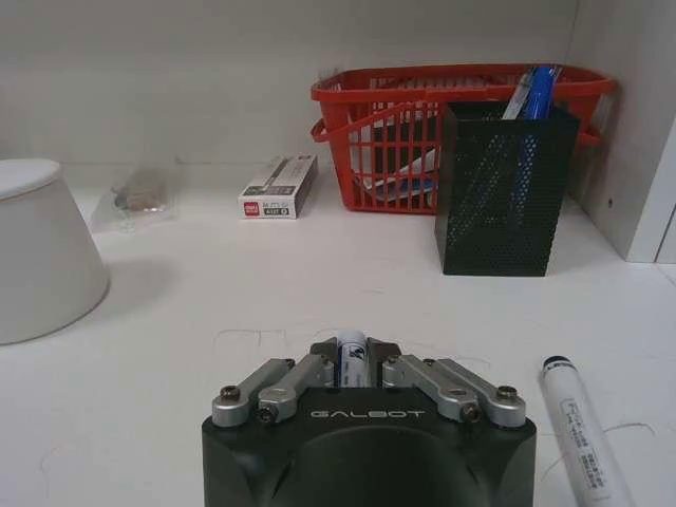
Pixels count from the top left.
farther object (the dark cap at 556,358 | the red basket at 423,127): the red basket
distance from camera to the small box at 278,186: 423 mm
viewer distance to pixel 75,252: 271 mm
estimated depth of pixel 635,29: 307 mm
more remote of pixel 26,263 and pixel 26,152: pixel 26,152
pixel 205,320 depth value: 270 mm
